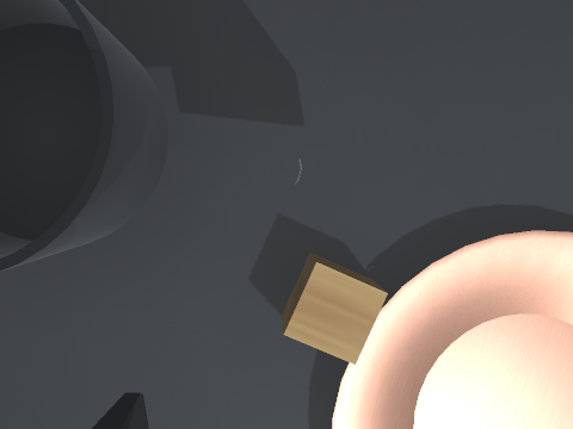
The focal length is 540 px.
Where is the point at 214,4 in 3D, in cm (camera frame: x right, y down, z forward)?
(-2.9, -8.4, 21.8)

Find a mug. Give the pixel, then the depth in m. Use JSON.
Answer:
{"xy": [37, 134], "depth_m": 0.214}

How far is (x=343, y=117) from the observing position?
8.74 inches

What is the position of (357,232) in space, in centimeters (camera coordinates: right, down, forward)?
(3.0, 0.8, 22.5)

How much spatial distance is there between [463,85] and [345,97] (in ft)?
0.17

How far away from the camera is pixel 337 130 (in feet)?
0.73

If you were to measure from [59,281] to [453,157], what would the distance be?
168 millimetres

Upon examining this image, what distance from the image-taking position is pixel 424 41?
221 mm

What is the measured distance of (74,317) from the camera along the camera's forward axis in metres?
0.22

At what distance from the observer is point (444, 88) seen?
0.22m

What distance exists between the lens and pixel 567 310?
22.3 centimetres

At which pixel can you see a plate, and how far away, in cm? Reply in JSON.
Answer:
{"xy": [525, 340], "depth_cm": 22.6}

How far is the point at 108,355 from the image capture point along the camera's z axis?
0.22 metres

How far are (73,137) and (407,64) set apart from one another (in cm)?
13.6

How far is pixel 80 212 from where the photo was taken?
0.14 meters

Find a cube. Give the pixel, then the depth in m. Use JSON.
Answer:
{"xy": [332, 309], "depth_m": 0.197}

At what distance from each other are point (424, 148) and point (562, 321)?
0.10 metres
